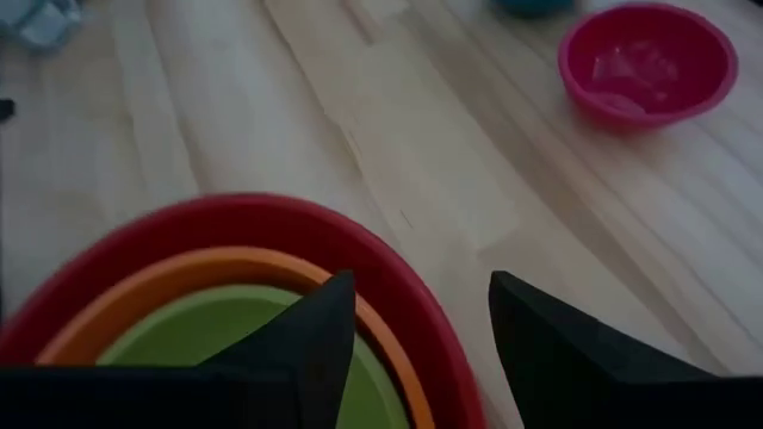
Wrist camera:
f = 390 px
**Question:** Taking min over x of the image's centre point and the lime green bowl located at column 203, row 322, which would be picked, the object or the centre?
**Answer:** The object

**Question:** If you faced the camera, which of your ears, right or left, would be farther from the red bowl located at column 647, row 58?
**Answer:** Right

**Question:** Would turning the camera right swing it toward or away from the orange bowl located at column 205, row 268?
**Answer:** Away from

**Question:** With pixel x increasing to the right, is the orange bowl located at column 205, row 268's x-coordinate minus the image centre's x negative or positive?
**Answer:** Negative

